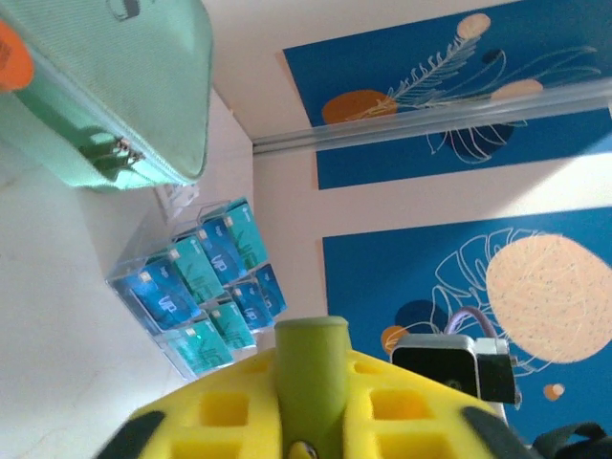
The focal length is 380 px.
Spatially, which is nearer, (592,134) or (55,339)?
(55,339)

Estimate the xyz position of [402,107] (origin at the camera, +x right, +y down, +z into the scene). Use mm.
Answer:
(206, -262, 808)

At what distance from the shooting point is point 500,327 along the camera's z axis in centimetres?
71.5

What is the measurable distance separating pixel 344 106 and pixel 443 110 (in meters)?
0.22

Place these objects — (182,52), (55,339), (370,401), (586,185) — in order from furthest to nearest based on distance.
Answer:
(586,185)
(182,52)
(55,339)
(370,401)

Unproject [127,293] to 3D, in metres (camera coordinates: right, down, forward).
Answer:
(-0.168, 0.060, 0.352)

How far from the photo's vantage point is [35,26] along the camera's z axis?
19.0 centimetres

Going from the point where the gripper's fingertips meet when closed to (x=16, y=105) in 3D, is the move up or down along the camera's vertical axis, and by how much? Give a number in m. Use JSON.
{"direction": "up", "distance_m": 0.104}

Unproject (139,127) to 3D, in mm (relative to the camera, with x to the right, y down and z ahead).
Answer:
(-119, -72, 266)

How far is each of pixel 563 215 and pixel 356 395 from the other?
848 millimetres

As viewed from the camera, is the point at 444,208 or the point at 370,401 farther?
the point at 444,208

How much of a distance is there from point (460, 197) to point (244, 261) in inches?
21.44

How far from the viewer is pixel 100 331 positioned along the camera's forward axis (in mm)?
323

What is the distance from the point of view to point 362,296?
0.78m

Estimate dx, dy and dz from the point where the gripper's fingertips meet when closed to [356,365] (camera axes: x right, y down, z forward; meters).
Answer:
(0.009, -0.005, -0.012)

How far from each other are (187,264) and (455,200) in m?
0.61

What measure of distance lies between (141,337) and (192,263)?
3.52 inches

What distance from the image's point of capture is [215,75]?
66.9cm

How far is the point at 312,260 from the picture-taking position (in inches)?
32.00

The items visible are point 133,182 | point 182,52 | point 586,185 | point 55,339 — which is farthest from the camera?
point 586,185

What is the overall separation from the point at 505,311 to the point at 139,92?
724 millimetres

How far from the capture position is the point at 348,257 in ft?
2.63

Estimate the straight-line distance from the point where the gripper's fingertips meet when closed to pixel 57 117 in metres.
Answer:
0.23

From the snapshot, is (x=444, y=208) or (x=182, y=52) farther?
(x=444, y=208)

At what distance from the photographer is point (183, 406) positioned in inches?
2.58

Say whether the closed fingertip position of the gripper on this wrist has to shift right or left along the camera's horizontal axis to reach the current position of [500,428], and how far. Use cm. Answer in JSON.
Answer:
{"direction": "right", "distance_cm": 2.8}

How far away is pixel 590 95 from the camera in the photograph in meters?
0.78
